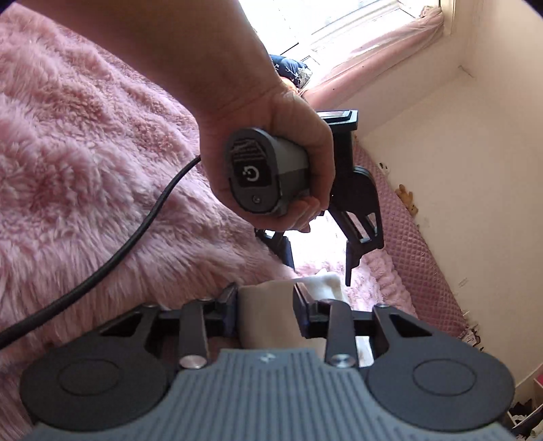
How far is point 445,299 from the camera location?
1627 mm

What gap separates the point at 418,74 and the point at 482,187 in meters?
1.18

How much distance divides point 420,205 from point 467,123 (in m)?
1.06

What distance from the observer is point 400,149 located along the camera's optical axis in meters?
2.13

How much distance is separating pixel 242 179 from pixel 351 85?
165.6 cm

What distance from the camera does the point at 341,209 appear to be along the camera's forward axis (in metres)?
0.20

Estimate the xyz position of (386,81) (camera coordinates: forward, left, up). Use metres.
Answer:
(1.548, -0.885, 1.115)

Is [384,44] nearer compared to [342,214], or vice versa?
[342,214]

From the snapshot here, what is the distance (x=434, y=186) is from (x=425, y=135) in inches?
20.49

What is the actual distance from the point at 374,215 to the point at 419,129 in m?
2.53

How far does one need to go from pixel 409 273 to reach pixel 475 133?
161.2 centimetres

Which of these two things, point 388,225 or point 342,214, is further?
point 388,225

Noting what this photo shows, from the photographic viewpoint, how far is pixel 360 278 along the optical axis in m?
0.79

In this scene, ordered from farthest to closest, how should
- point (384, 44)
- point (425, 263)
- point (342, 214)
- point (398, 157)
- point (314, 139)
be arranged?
point (398, 157)
point (425, 263)
point (384, 44)
point (342, 214)
point (314, 139)

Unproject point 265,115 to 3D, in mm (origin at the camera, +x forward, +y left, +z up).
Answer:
(128, 2, 61)

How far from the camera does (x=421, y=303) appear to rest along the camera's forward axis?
1654 mm

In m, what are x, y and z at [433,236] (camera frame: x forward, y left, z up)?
(1.939, -1.466, -0.070)

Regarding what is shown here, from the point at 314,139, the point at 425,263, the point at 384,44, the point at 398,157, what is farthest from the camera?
the point at 398,157

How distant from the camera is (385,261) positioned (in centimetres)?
161.2

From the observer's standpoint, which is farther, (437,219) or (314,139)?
(437,219)

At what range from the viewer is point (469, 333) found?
1528mm

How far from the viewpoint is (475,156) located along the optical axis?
5.845 ft

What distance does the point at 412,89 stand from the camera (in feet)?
5.95
